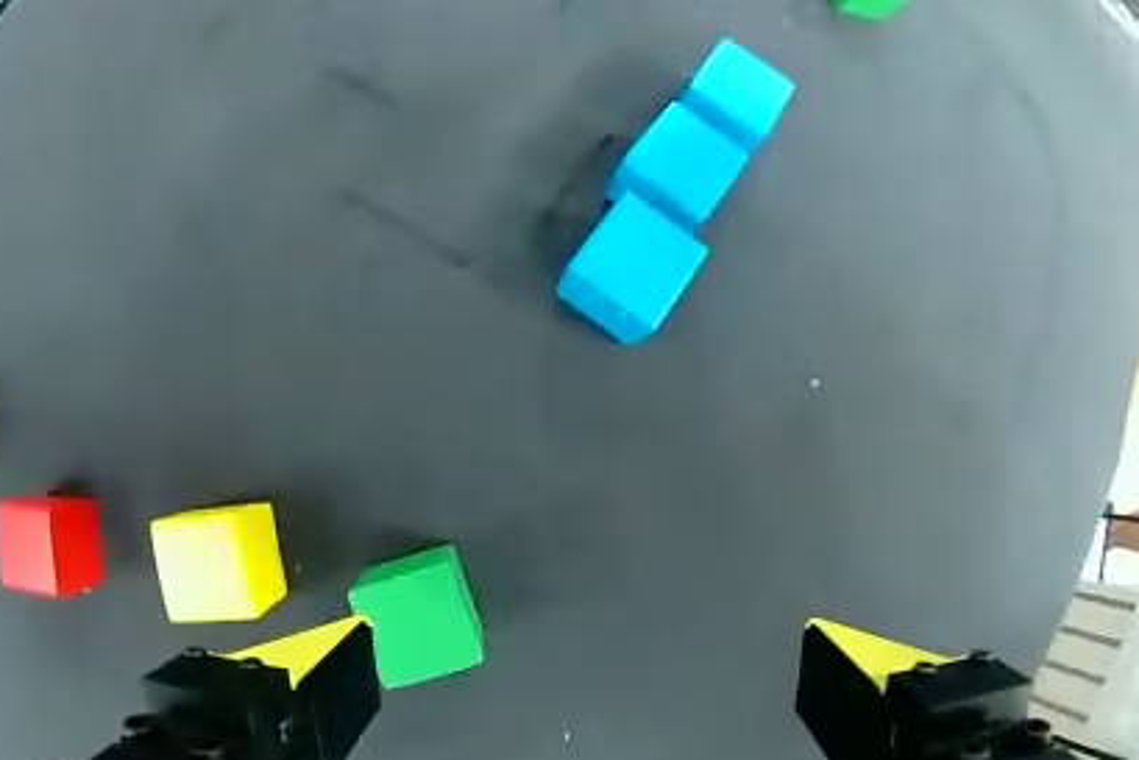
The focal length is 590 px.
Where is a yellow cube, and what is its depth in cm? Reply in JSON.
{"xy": [221, 574], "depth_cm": 13.3}
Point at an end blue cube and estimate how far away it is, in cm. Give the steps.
Pixel: (636, 263)
Opposite edges: (589, 239), (676, 304)
Size in the image = sqrt((676 - 589)**2 + (304 - 239)**2) = 109 px
Physical size ~ 3.0 cm
Depth = focal length * physical size / size in the image = 590 * 3.0 / 109 = 16.2 cm
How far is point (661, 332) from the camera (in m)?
0.190
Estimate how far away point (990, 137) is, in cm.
23.1
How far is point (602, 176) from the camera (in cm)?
18.9
